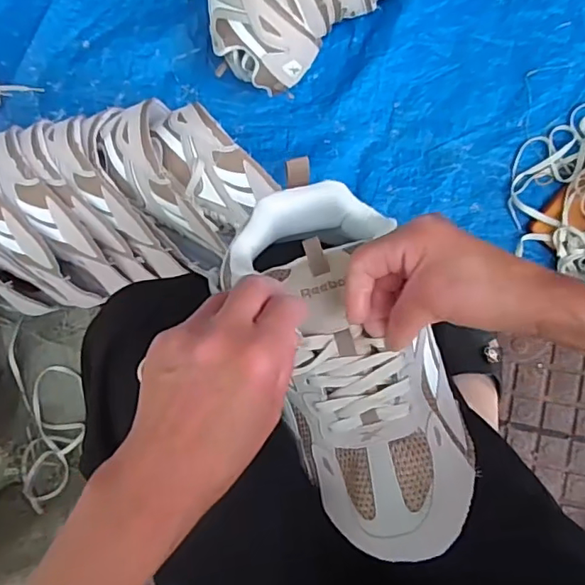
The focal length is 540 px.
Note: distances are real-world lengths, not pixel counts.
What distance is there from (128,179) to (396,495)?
1.527 feet

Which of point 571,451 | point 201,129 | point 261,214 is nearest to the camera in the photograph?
point 261,214

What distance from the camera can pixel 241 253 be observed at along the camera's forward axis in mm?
368

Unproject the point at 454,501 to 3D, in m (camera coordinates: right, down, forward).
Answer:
(0.102, 0.131, 0.339)

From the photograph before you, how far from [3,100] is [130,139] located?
0.28 meters

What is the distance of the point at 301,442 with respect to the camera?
0.36m

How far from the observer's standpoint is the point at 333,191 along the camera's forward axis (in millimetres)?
370

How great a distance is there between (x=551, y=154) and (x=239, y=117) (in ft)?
1.38

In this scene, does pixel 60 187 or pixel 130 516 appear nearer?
pixel 130 516

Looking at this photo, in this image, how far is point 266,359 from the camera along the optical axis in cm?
24.5

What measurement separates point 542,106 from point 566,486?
50.1 centimetres

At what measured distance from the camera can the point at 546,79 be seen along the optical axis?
71.5 cm

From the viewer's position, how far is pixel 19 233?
0.62 metres

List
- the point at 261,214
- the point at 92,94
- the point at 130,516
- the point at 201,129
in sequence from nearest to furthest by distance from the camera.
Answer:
the point at 130,516
the point at 261,214
the point at 201,129
the point at 92,94

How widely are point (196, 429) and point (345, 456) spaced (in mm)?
139

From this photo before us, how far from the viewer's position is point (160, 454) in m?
0.24

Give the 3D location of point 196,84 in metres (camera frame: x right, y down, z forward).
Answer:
(-0.135, -0.294, 0.760)

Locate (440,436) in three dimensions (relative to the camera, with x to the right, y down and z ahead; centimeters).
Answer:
(9.4, 9.2, 34.3)

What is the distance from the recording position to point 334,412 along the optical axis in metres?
0.34

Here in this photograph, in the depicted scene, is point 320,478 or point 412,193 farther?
point 412,193

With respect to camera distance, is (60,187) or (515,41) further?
(515,41)

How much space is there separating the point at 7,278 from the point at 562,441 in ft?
2.40

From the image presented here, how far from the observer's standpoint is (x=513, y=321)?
282mm
